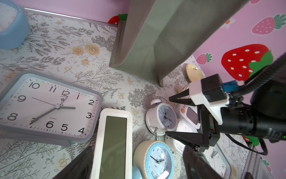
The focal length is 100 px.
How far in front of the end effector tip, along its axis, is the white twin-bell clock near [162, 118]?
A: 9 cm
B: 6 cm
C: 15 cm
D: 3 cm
C: 15 cm

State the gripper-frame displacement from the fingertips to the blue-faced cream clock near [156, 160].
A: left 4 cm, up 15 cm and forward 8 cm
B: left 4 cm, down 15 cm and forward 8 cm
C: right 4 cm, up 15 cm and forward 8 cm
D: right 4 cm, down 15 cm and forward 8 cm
D: right 4 cm, down 15 cm and forward 8 cm

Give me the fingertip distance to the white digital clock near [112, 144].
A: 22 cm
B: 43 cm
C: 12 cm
C: 12 cm

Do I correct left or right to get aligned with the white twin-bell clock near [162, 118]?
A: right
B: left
A: right

